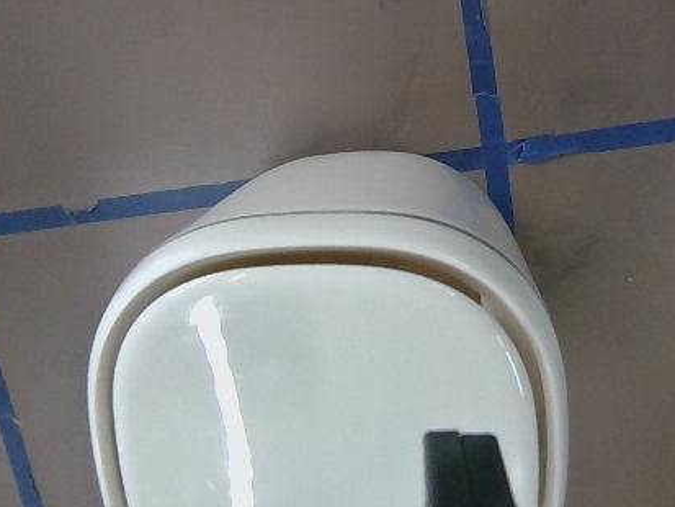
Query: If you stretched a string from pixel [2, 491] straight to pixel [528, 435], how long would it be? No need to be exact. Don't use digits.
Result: Thirty centimetres
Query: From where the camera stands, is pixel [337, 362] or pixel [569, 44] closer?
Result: Pixel [337, 362]
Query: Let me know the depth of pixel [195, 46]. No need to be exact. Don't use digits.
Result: Thirty-one centimetres
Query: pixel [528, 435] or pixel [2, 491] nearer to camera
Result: Pixel [528, 435]
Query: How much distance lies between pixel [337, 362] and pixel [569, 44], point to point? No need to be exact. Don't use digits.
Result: Seventeen centimetres
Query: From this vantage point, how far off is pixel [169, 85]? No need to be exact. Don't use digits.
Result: Thirty-two centimetres
